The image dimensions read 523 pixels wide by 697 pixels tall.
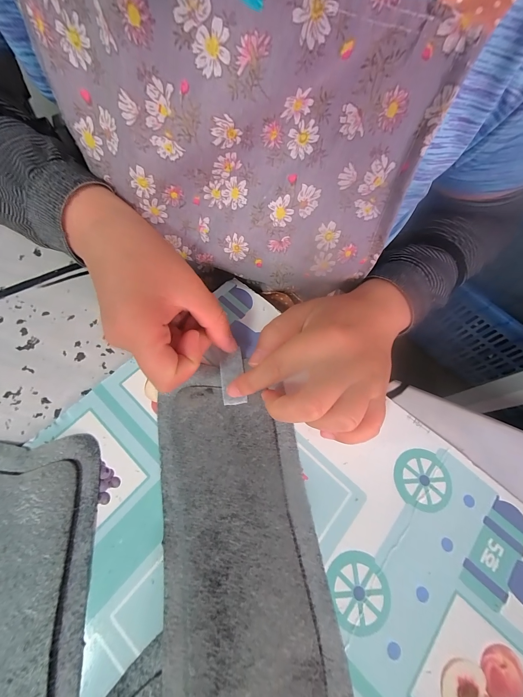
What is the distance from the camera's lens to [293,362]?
0.589 feet

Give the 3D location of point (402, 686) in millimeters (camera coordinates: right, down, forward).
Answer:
(79, 189, 152)

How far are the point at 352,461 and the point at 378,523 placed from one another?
0.041 metres

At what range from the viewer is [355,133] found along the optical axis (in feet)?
0.542

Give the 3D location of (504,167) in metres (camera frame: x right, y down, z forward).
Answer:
(0.196, -0.146, 0.220)

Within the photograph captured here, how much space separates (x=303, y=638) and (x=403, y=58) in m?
0.321

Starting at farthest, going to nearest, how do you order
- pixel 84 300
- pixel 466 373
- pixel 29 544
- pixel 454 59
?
1. pixel 466 373
2. pixel 84 300
3. pixel 29 544
4. pixel 454 59

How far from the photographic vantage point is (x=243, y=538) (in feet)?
0.567

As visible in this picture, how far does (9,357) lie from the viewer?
0.220 metres

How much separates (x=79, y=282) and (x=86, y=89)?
142 millimetres

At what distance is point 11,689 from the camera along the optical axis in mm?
143

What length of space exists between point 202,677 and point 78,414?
0.572 ft

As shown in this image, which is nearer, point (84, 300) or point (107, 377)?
point (107, 377)

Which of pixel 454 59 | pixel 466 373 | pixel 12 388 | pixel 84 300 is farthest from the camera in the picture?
pixel 466 373

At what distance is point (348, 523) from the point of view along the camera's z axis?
0.599ft

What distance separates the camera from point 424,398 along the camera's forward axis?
21.8 cm

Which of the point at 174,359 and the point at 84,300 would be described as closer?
the point at 174,359

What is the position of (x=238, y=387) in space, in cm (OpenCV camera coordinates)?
(-1.7, 2.9, 20.0)

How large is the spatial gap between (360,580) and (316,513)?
44 millimetres

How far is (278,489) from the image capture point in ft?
0.609

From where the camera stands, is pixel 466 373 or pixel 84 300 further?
pixel 466 373

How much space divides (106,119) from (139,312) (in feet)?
0.402

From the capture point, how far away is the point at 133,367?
22.0cm
